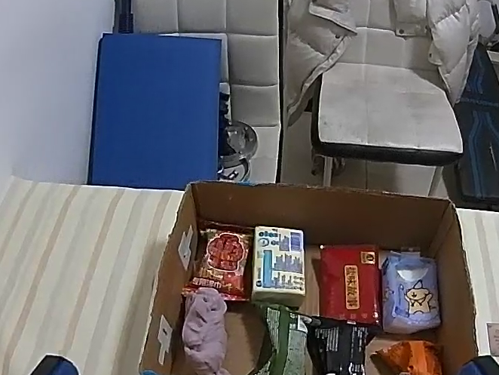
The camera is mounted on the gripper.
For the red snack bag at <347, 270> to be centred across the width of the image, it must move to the left.
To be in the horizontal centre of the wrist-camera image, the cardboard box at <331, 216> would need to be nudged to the left.
